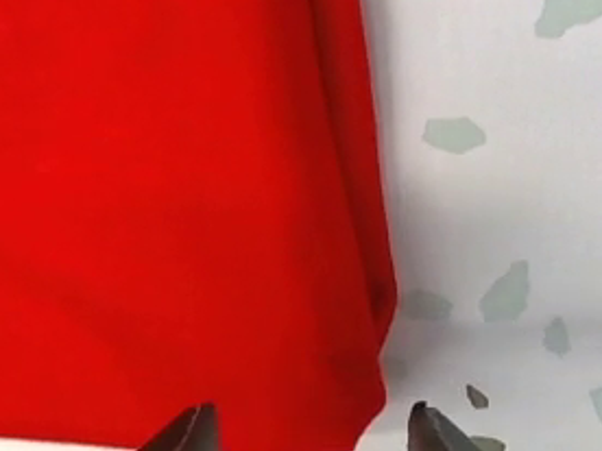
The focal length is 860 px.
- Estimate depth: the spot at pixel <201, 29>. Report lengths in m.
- I'd say 0.17 m.
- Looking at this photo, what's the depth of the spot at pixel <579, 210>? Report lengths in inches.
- I'd estimate 6 in.
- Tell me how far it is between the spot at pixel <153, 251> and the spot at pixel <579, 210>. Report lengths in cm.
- Approximately 9 cm.
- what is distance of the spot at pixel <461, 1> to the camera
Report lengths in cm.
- I'd say 16 cm.
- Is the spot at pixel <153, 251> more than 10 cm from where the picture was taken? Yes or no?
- yes
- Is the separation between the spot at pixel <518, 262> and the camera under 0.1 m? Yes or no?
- no
